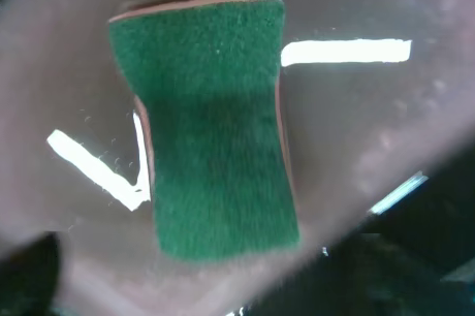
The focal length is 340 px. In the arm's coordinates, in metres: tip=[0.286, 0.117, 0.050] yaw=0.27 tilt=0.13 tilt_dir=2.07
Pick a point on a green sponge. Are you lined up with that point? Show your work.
Green sponge: pixel (211, 130)
Spot straight below the gripper: (209, 205)
Gap right in the picture ≈ 0.000 m
Gap up in the picture ≈ 0.028 m
Picture right, in the arm's axes = (cos(yaw), sin(yaw)) = (cos(0.27), sin(0.27)) = (0.964, 0.267)
Picture up, in the arm's axes = (-sin(yaw), cos(yaw)) = (-0.267, 0.964)
Move = gap right · picture right + gap up · picture up = 0.000 · (0.964, 0.267) + 0.028 · (-0.267, 0.964) = (-0.007, 0.027) m
Target = tip + move = (0.286, 0.117) + (-0.007, 0.027) = (0.279, 0.144) m
Length of the move = √((-0.007)² + 0.027²) = 0.028 m
Lined up (within 0.02 m)? 0.028 ≥ 0.02, so no
